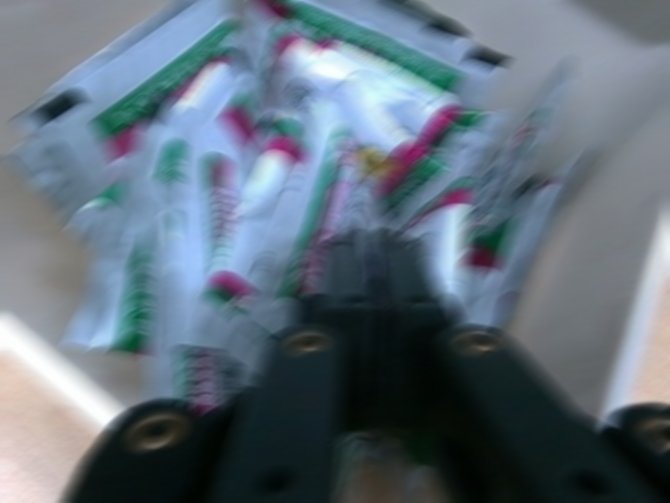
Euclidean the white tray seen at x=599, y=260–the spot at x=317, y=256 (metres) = 0.058
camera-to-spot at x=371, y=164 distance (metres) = 0.134
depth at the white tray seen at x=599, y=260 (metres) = 0.095
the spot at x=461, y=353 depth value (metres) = 0.069
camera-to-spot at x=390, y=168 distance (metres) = 0.132
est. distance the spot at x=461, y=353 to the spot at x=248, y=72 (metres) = 0.122
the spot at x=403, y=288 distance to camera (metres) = 0.084
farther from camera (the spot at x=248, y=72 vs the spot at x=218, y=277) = spot at x=248, y=72
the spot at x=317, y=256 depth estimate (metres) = 0.099
